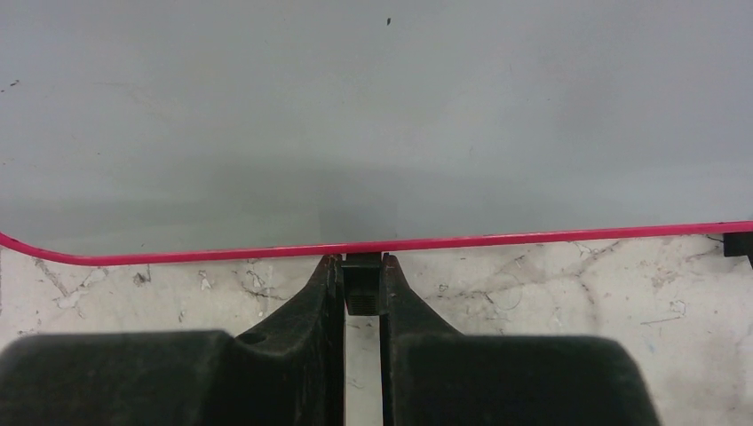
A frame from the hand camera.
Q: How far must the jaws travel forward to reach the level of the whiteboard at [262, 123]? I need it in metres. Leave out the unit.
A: 0.058
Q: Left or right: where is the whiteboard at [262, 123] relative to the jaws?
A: left
